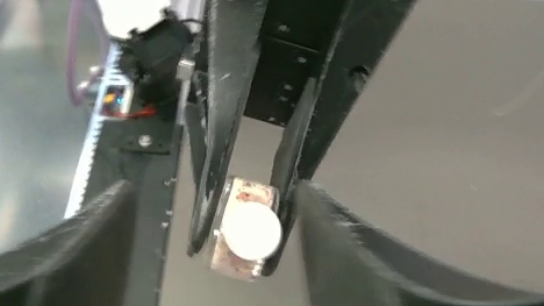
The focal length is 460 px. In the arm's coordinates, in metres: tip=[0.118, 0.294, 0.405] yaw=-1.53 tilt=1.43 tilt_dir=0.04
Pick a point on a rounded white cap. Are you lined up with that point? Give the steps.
Rounded white cap: at (252, 229)
Where the gripper would land, going straight down: (217, 208)
Offset right in the image ≈ 0.013 m
Offset up in the image ≈ -0.011 m
Image right, in the arm's axes = (cos(yaw), sin(yaw)) = (cos(-1.53), sin(-1.53)) = (0.041, -0.999)
Image up, in the arm's axes = (-sin(yaw), cos(yaw)) = (0.999, 0.041)
Move = offset right × image right + offset up × image up = 0.013 × (0.041, -0.999) + (-0.011) × (0.999, 0.041) = (-0.010, -0.013) m
New position = tip + move = (0.118, 0.294) + (-0.010, -0.013) = (0.108, 0.281) m
Length of the move = √((-0.010)² + (-0.013)²) = 0.016 m
Lined up (within 0.02 m)? 0.016 < 0.02, so yes
